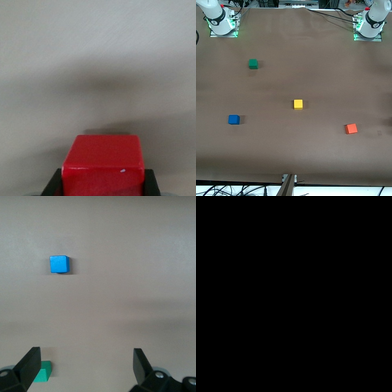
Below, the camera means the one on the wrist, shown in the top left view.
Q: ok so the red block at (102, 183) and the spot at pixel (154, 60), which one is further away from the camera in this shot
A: The spot at pixel (154, 60).
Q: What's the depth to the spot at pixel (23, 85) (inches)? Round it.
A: Approximately 8 inches.
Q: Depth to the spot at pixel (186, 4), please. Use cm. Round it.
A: Approximately 18 centimeters.
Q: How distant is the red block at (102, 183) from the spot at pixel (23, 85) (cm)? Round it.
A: Approximately 11 centimeters.
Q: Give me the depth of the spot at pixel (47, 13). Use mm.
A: Approximately 191 millimeters.
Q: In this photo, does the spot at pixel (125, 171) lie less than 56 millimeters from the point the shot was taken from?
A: No.
